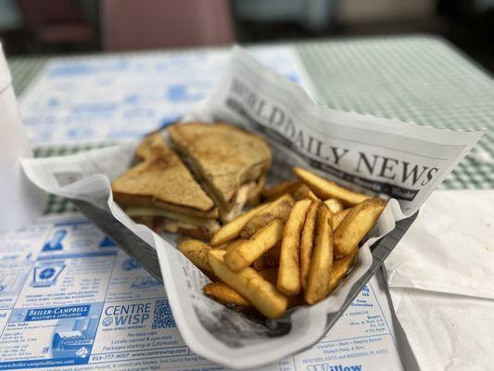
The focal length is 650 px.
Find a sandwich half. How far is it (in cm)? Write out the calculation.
Location: (165, 193)
Edge pixels: (134, 165), (210, 235)
Size in the image = √((210 − 134)² + (235 − 165)²) = 103 px
True size ≈ 7.7 cm
Depth = focal length × true size / size in the image = 650 × 7.7 / 103 = 48.6 cm
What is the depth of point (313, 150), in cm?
51.3
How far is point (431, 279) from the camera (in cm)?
43.2
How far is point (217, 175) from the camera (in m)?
0.504
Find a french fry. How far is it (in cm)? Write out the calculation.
Location: (292, 249)
Edge pixels: (285, 294), (300, 200)
Size in the image = √((300 − 285)² + (294 − 200)²) = 95 px
True size ≈ 5.7 cm
Depth = focal length × true size / size in the image = 650 × 5.7 / 95 = 39.0 cm
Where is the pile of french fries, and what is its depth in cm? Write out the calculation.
Location: (285, 246)
Edge pixels: (204, 288), (382, 199)
Size in the image = √((382 − 204)² + (288 − 199)²) = 199 px
True size ≈ 12.4 cm
Depth = focal length × true size / size in the image = 650 × 12.4 / 199 = 40.5 cm
